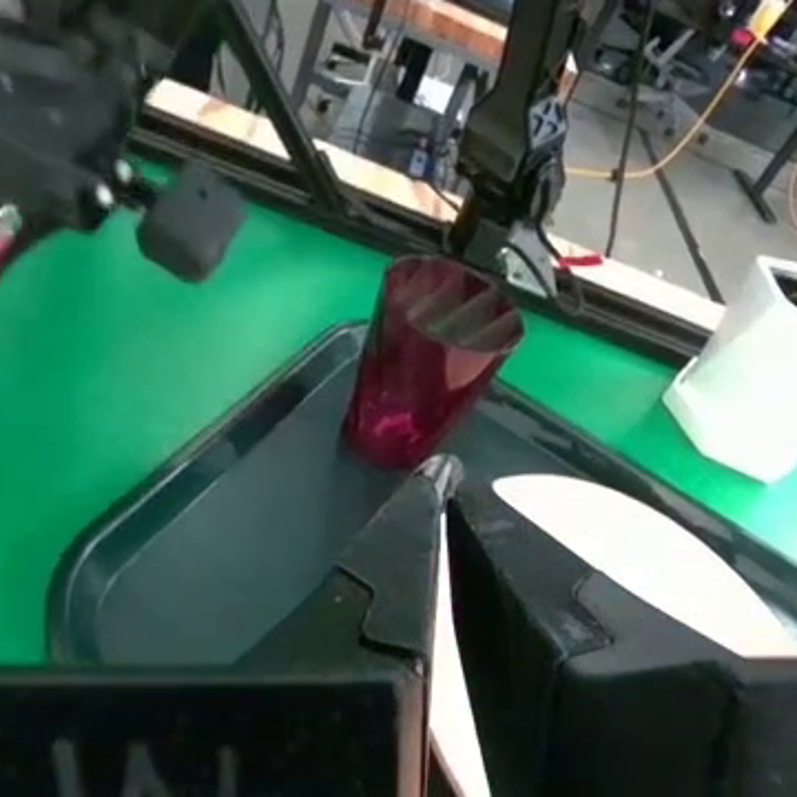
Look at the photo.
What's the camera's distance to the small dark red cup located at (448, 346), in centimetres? 38.2 cm.
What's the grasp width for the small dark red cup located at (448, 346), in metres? 0.073 m.
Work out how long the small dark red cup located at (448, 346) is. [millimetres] 131 mm.
